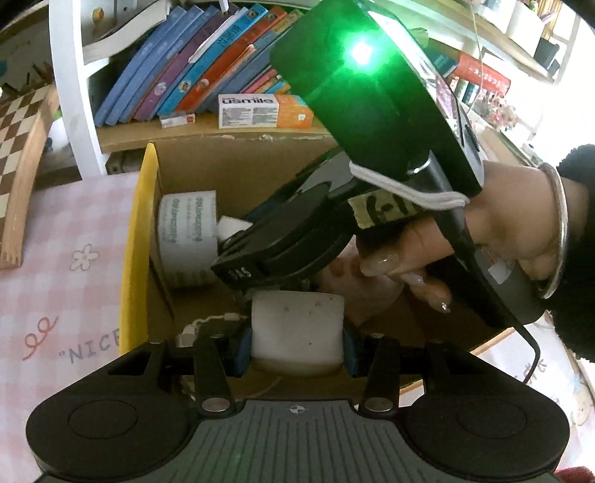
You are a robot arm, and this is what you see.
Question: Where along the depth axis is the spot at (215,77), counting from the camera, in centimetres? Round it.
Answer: About 34 cm.

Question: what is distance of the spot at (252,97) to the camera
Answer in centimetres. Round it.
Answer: About 37 cm.

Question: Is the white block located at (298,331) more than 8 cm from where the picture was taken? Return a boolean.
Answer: True

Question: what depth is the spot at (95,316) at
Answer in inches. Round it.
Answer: About 8 in.

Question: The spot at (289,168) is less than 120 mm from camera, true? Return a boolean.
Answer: False

